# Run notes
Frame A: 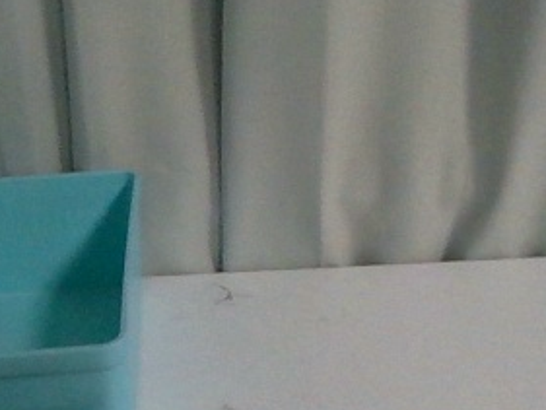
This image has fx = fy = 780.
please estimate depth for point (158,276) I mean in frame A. about 65.4 cm
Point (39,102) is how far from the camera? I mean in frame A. about 56.5 cm
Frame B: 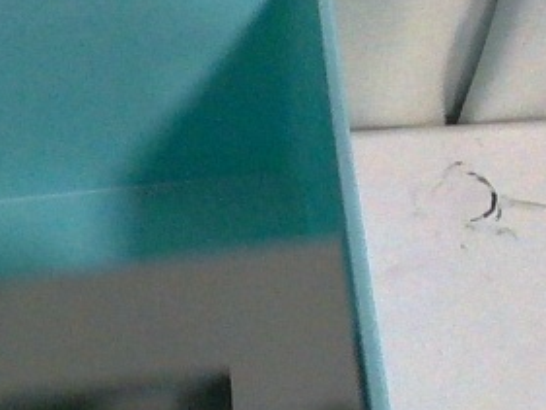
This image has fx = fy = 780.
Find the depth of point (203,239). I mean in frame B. about 29.9 cm
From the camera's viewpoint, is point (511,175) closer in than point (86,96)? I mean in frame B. no
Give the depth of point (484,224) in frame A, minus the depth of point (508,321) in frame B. 38.7 cm
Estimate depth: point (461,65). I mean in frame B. about 30.3 cm
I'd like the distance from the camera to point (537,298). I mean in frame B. about 28.2 cm
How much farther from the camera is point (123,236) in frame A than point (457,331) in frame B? 33.4 cm
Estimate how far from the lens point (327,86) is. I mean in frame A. about 57.0 cm
